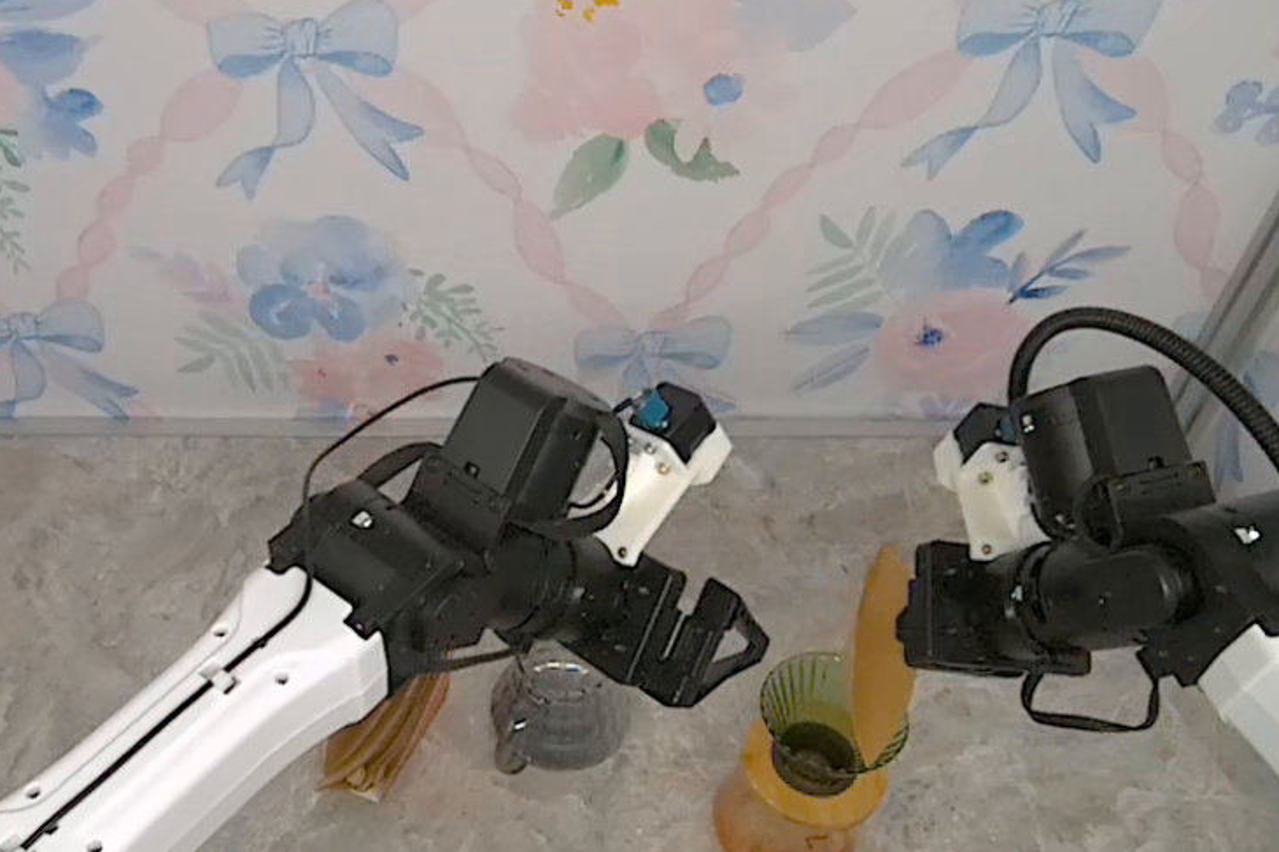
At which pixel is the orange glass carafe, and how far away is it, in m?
(785, 837), 0.882 m
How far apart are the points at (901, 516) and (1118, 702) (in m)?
0.242
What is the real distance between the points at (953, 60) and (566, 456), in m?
0.629
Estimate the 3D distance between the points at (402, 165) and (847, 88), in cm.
35.9
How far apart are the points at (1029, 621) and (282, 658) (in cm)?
37.8
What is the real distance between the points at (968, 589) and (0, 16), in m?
0.794
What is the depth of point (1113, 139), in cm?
106.0
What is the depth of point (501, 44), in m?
1.002
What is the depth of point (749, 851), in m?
0.964
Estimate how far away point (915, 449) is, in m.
1.246
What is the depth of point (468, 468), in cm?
58.9
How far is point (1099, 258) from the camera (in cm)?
114.4
